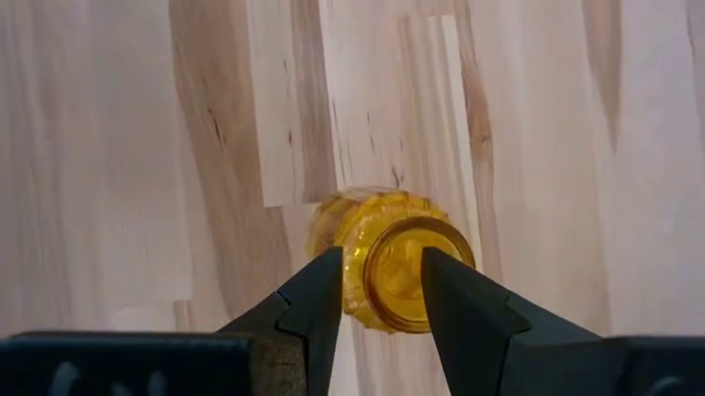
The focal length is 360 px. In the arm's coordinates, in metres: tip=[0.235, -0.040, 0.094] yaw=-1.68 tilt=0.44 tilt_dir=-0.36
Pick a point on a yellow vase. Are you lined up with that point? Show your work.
Yellow vase: pixel (380, 221)
Where the gripper would land: (387, 263)
Gap right in the image: about -0.001 m
Gap up in the image: about 0.013 m
Image right, in the arm's axes = (cos(yaw), sin(yaw)) = (cos(-1.68), sin(-1.68)) = (-0.109, -0.994)
Image up, in the arm's axes = (-sin(yaw), cos(yaw)) = (0.994, -0.109)
Move = gap right * image right + gap up * image up = -0.001 * (-0.109, -0.994) + 0.013 * (0.994, -0.109) = (0.013, 0.000) m
New position = tip + move = (0.235, -0.040) + (0.013, 0.000) = (0.248, -0.040) m
Distance to move = sqrt(0.013^2 + 0.000^2) = 0.013 m
Lined up (within 0.02 m)? 0.013 < 0.02, so yes
